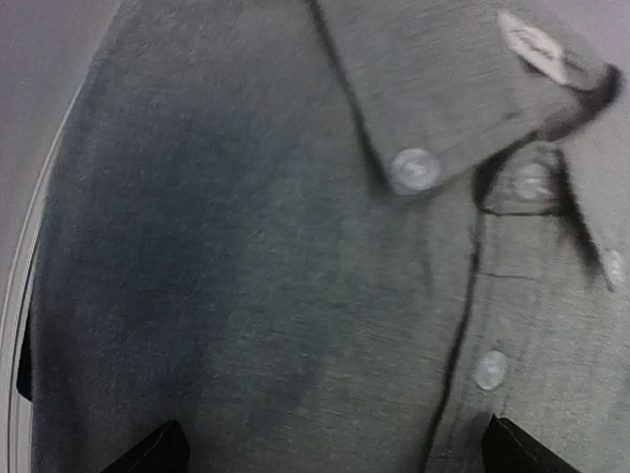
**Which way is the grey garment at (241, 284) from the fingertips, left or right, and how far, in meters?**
left by 0.026 meters

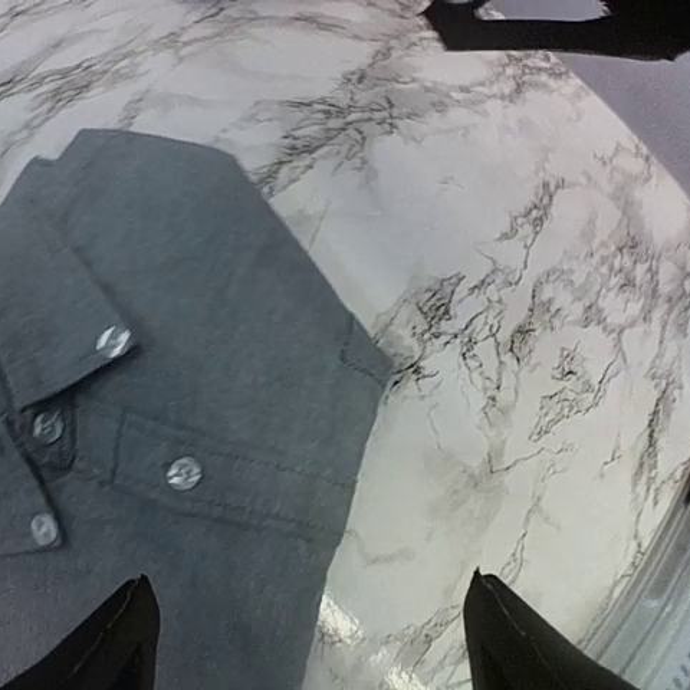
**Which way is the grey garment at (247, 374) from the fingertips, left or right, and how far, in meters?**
left by 0.025 meters

